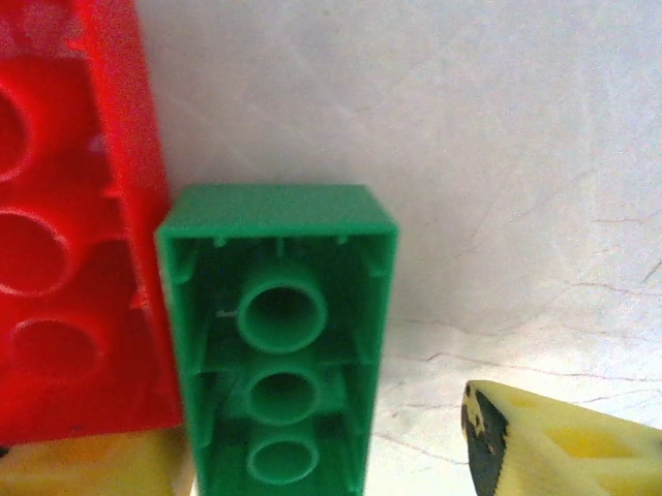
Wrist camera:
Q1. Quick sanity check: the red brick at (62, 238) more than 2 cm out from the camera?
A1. Yes

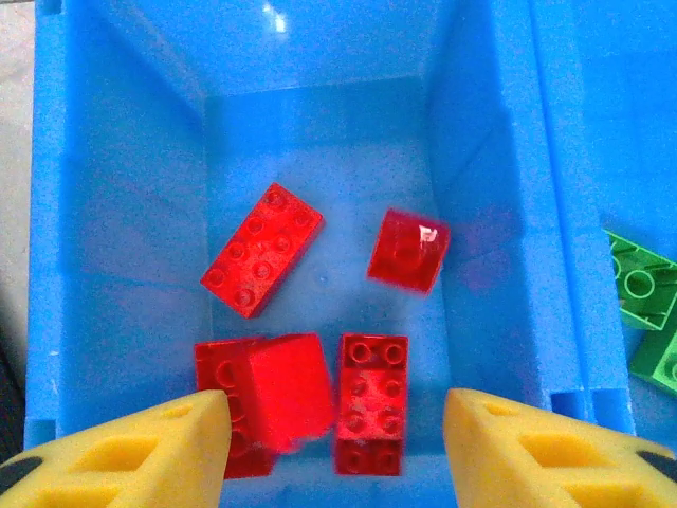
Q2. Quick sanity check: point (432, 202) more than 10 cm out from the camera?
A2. Yes

